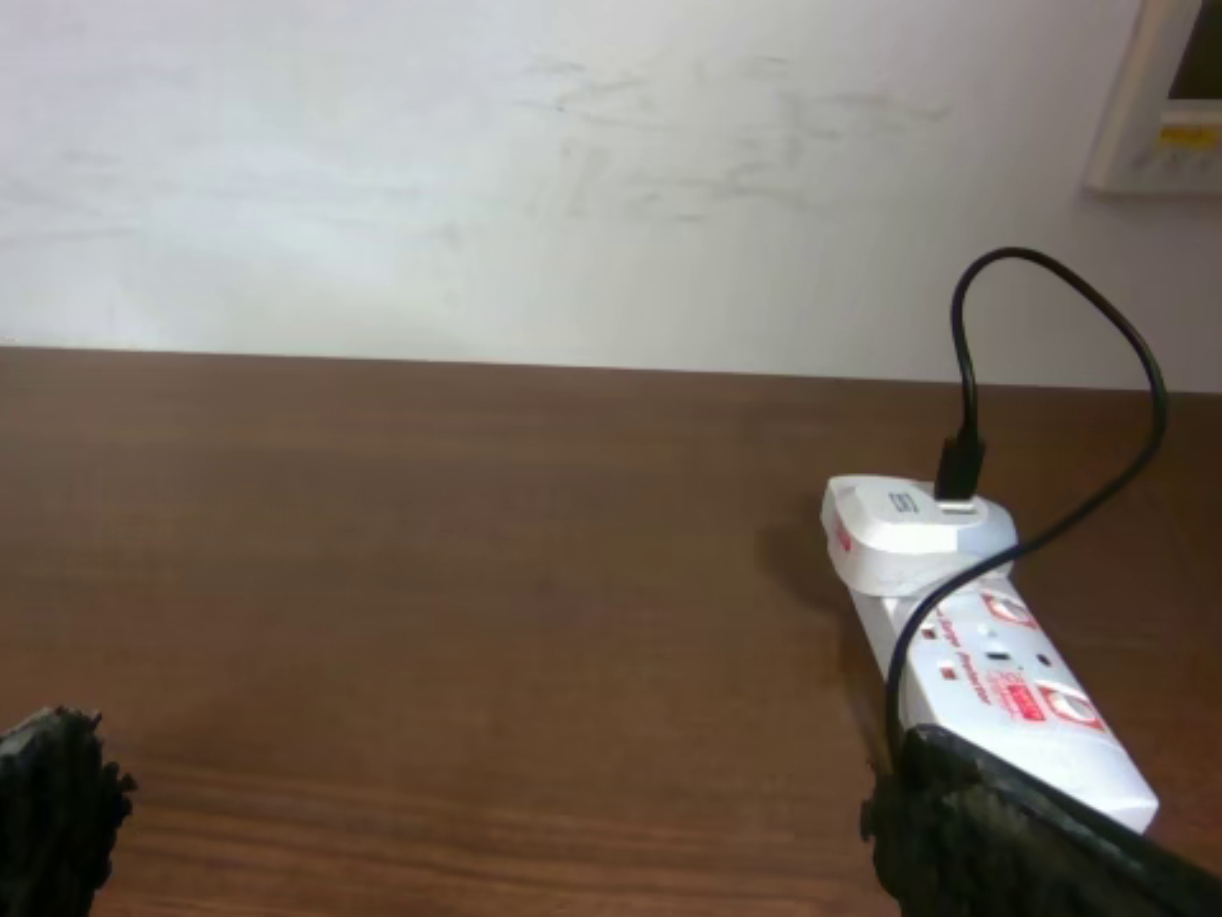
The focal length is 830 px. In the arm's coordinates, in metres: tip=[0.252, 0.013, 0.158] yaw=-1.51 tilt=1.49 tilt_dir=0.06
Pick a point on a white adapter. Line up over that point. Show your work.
White adapter: pixel (917, 526)
Where the gripper would land: below the image
Offset right in the image ≈ 0.170 m
Offset up in the image ≈ 0.219 m
Image right, in the arm's axes = (cos(yaw), sin(yaw)) = (cos(-1.51), sin(-1.51)) = (0.061, -0.998)
Image up, in the arm's axes = (-sin(yaw), cos(yaw)) = (0.998, 0.061)
Move = offset right * image right + offset up * image up = 0.170 * (0.061, -0.998) + 0.219 * (0.998, 0.061) = (0.229, -0.156) m
Goal = tip + move = (0.252, 0.013) + (0.229, -0.156) = (0.481, -0.143) m
Distance to move = sqrt(0.229^2 + (-0.156)^2) = 0.277 m
Lined up before the move (within 0.02 m)? 0.277 >= 0.02, so no
